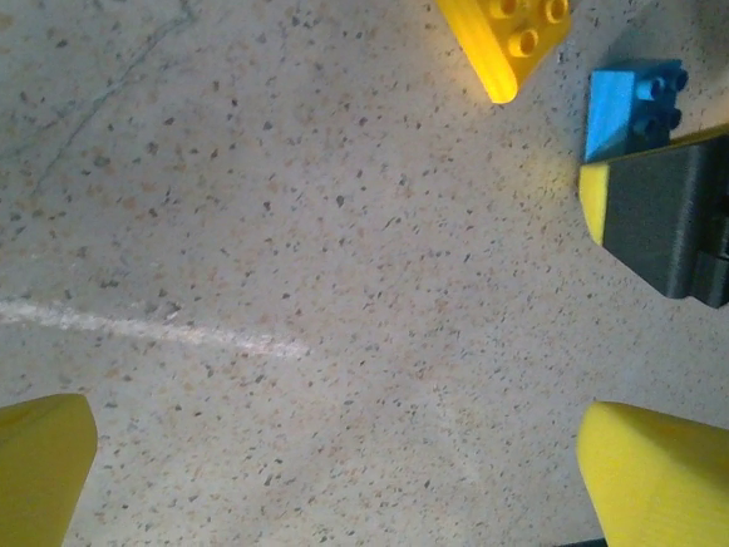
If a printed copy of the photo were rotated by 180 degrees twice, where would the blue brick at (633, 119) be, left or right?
Right
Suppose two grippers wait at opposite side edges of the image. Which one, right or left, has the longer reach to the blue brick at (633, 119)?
Left
